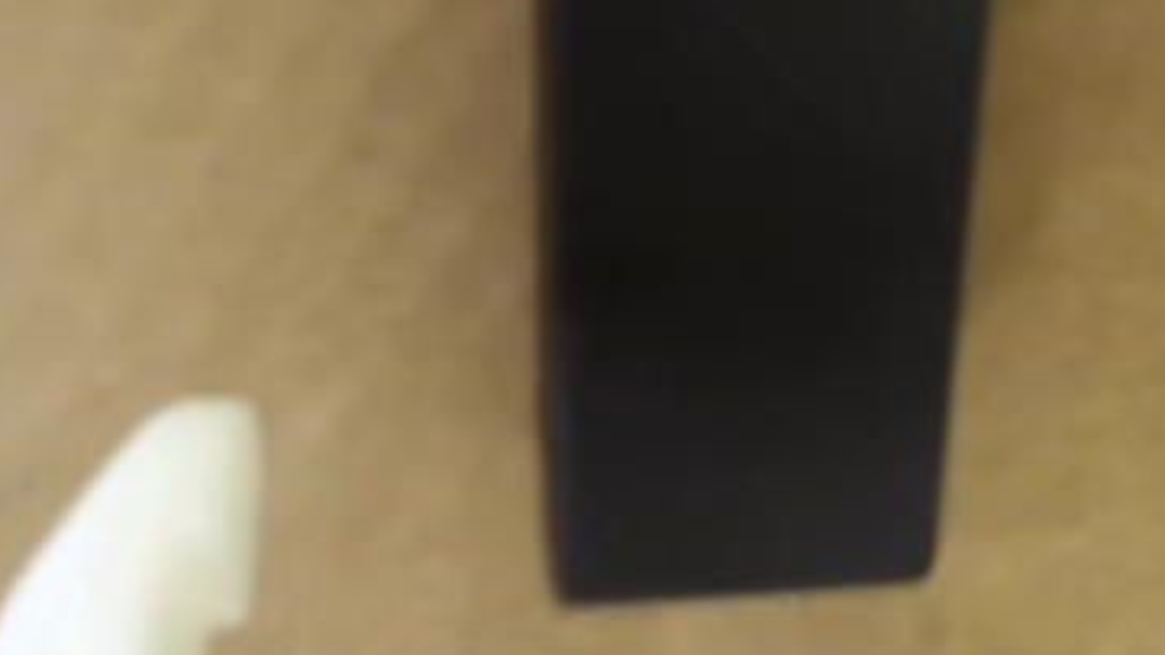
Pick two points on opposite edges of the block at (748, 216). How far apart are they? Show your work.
Real size ≈ 2.4 cm
Edges: (547, 216), (969, 216)
Size in the image = 969 − 547 = 422 px
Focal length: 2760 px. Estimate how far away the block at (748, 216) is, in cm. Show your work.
Distance from the camera = focal length × real size ÷ size in the image = 2760 × 2.4 ÷ 422 = 15.7 cm
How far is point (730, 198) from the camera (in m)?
0.149
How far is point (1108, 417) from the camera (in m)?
0.180
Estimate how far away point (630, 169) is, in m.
0.147
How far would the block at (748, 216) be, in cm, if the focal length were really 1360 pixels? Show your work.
Distance from the camera = focal length × real size ÷ size in the image = 1360 × 2.4 ÷ 422 = 7.7 cm
